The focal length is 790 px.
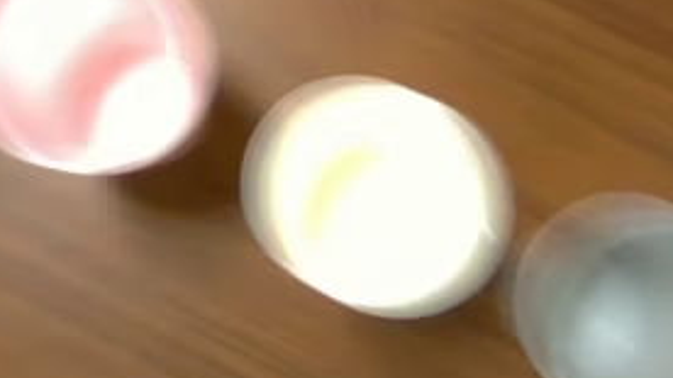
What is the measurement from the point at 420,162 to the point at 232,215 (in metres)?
0.110

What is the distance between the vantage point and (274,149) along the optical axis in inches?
11.54

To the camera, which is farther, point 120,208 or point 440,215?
point 120,208

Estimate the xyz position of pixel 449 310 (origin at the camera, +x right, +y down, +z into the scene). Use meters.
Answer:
(0.051, 0.054, 0.360)

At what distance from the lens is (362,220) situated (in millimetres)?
286

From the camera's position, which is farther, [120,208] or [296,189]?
[120,208]

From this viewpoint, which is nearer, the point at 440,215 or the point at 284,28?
the point at 440,215

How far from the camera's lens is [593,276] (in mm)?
362

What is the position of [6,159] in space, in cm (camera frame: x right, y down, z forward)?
(-15.4, -1.4, 36.6)

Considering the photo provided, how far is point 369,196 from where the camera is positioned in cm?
28.7

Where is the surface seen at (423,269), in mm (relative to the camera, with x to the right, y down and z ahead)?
(30, 28, 284)

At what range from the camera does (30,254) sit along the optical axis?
0.362 metres

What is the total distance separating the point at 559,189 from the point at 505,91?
51mm

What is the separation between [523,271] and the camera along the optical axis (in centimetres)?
36.2

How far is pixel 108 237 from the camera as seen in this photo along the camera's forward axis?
36.3 centimetres

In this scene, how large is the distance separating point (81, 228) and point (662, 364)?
269mm

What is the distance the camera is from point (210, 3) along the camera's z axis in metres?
0.374

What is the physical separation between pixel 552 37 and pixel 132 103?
19.8cm

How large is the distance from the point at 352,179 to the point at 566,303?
133mm

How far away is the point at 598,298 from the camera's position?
14.20 inches

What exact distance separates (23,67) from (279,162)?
10.8 centimetres
